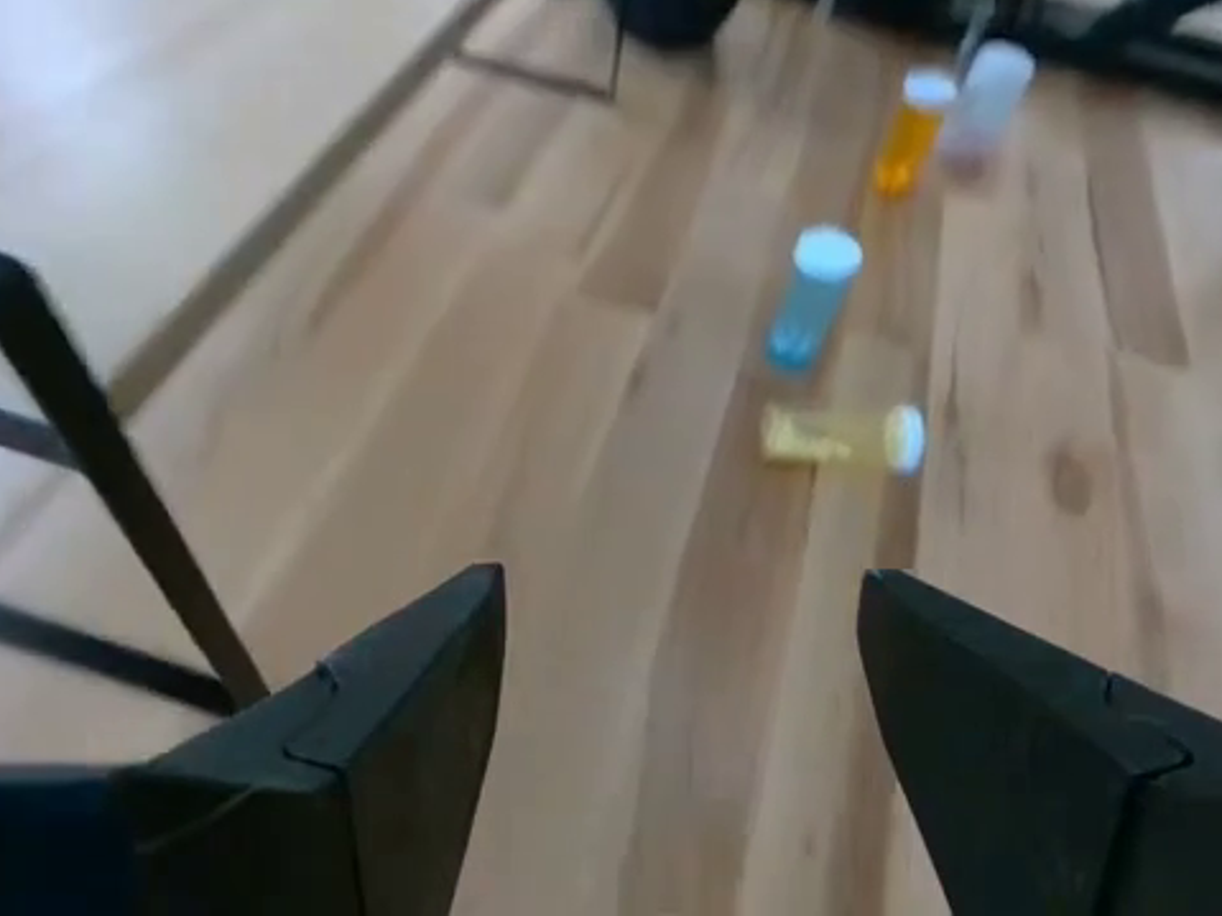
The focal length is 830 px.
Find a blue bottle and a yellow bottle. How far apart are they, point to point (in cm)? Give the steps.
Blue bottle: at (825, 251), depth: about 34.1 cm
Yellow bottle: at (927, 88), depth: about 43.9 cm
Gap in the image plane: about 13.8 cm
Depth gap = 43.9 - 34.1 = 9.8 cm
Straight-line distance = sqrt(gap in the image plane^2 + depth gap^2) = sqrt(13.8^2 + 9.8^2) = 16.9 cm
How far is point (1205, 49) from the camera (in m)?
0.612
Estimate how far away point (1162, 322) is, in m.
0.442
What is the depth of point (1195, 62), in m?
0.598
